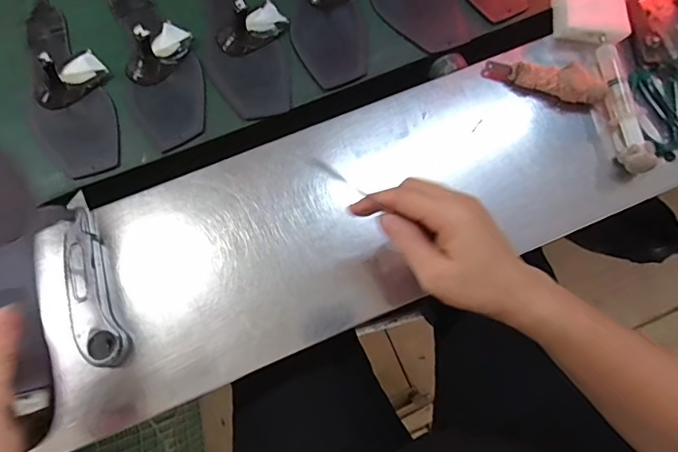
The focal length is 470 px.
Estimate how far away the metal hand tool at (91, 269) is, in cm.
42.4
